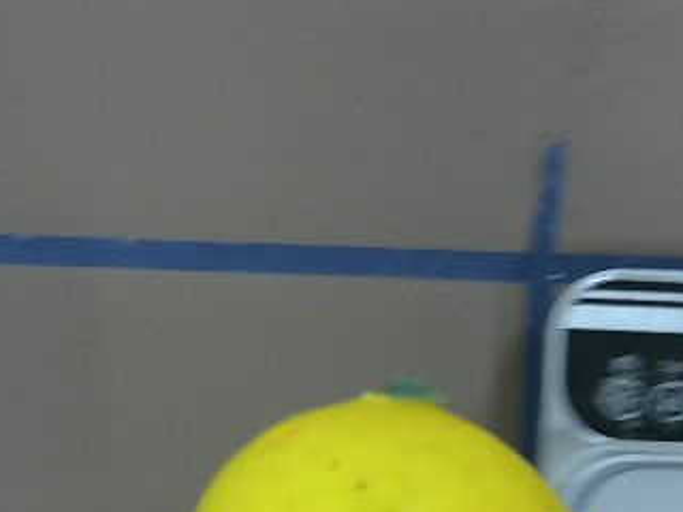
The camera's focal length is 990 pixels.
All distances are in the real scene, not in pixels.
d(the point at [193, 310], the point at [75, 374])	4.3 cm
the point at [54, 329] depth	32.0 cm
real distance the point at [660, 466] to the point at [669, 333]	4.3 cm
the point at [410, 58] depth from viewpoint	34.0 cm
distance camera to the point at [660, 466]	31.4 cm
